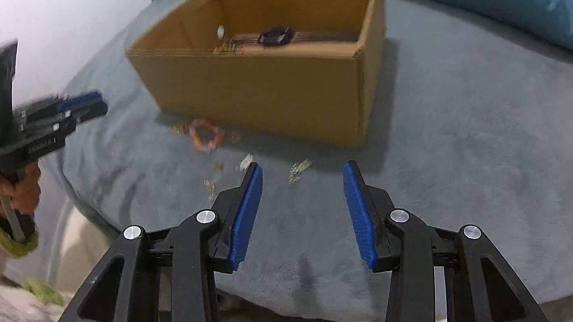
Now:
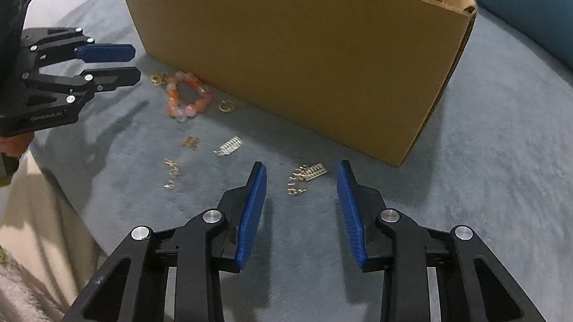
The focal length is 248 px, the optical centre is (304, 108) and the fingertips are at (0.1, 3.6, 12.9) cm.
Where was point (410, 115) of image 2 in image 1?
[349, 116]
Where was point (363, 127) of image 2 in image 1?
[327, 129]
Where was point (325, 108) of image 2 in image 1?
[301, 123]
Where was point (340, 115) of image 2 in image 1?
[311, 125]
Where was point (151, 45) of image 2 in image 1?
[165, 103]
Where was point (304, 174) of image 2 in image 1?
[297, 168]
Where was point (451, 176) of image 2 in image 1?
[402, 148]
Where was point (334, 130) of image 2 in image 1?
[311, 135]
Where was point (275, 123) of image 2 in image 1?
[272, 140]
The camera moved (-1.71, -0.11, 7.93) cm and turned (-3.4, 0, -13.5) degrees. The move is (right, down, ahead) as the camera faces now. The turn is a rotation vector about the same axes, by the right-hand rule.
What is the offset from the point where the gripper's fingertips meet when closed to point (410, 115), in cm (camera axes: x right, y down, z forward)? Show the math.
Same point in image 1: (349, 116)
Lens distortion: too large to triangulate
Depth ≈ 11.4 cm
Right of the camera ≈ 5.2 cm
Down from the camera ≈ 0.3 cm
From the fingertips = (right, down, depth) - fingertips = (5.2, 0.3, 11.4) - (0.1, 3.6, 12.9) = (5.1, -3.3, -1.5) cm
Is that point where the fingertips would close? no
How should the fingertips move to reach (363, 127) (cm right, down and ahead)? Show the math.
Same point in image 1: (327, 129)
Lens distortion: small
With the camera's turn undone = (327, 129) rotated by (3.4, 0, 13.5) degrees = (323, 119)
Disparity in x = 323 - 363 = -40 px
Pixels from centre = 323 - 304 = 19 px
Depth = (focal length · move right - pixels from centre · move ahead) / disparity = (248 · (-1.71) - 19 · 7.93) / (-40) = (-424.08 - 150.67) / (-40) = -574.75 / (-40) = 14.4 cm
Right of the camera = (x - centre x) · depth / focal length = (363 - 304) · 14.4 / 248 = 3.4 cm
Down from the camera = (y - centre y) · depth / focal length = (127 - 108) · 14.4 / 248 = 1.1 cm
From the fingertips = (right, down, depth) - fingertips = (3.4, 1.1, 14.4) - (0.1, 3.6, 12.9) = (3.3, -2.5, 1.5) cm
Is that point where the fingertips would close? no
